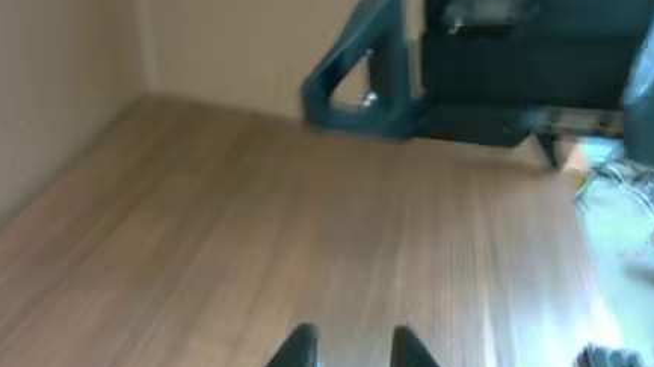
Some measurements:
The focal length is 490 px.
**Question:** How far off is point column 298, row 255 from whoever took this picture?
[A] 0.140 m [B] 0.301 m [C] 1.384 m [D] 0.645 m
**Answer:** D

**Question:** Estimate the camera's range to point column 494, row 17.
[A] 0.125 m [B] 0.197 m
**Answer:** B

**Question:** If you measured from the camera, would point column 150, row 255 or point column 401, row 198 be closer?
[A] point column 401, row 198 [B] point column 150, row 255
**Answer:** B

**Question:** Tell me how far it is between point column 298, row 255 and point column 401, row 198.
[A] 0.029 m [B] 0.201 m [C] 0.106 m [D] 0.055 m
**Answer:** B

